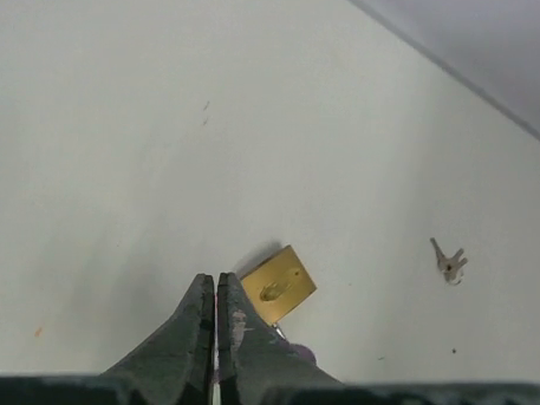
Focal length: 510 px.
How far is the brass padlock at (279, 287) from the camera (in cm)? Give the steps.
True size ≈ 5.2 cm
Edges: (263, 263), (294, 309)
Apparent size = √((294 − 263)² + (309 − 263)²) = 55 px
Depth = focal length × true size / apparent size = 510 × 5.2 / 55 = 48.2 cm
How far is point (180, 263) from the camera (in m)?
0.454
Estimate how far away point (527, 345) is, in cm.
60.9
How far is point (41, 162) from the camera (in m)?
0.425
